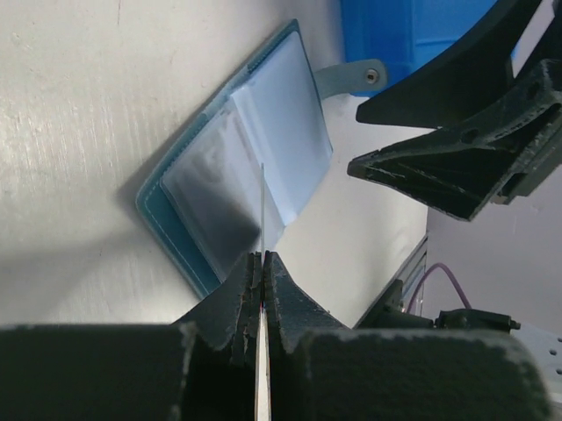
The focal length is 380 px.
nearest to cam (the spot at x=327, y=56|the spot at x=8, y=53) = The spot at x=8, y=53
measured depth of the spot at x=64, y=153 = 126 millimeters
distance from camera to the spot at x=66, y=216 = 129 millimeters
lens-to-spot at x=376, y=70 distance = 254 millimeters
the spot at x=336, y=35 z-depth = 291 millimeters
